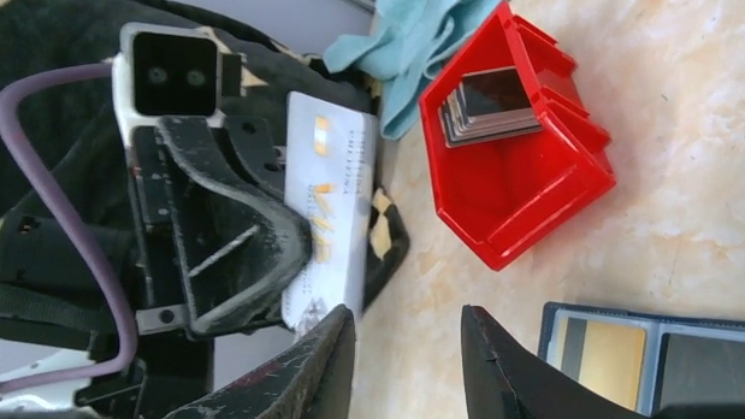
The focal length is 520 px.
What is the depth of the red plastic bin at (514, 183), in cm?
43.1
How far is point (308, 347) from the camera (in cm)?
10.7
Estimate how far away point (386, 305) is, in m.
0.596
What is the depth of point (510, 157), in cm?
47.5
